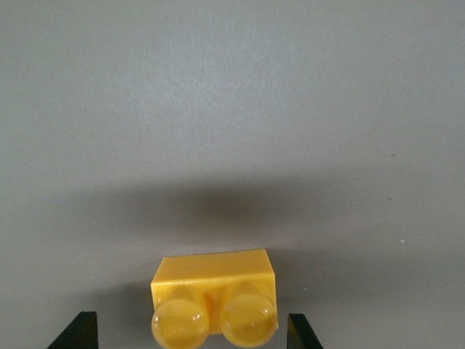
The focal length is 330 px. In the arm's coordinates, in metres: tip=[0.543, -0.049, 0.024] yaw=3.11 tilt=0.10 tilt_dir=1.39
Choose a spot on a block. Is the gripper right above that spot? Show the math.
Block: at (212, 293)
Where the gripper would land: (193, 321)
Offset right in the picture ≈ 0.011 m
Offset up in the picture ≈ 0.013 m
Picture right, in the arm's axes = (cos(yaw), sin(yaw)) = (cos(3.11), sin(3.11)) = (-1.000, 0.032)
Picture up, in the arm's axes = (-sin(yaw), cos(yaw)) = (-0.032, -1.000)
Move = offset right × picture right + offset up × picture up = 0.011 × (-1.000, 0.032) + 0.013 × (-0.032, -1.000) = (-0.011, -0.013) m
Goal = tip + move = (0.543, -0.049) + (-0.011, -0.013) = (0.532, -0.062) m
Length of the move = √((-0.011)² + (-0.013)²) = 0.017 m
Lined up (within 0.02 m)? 0.017 < 0.02, so yes
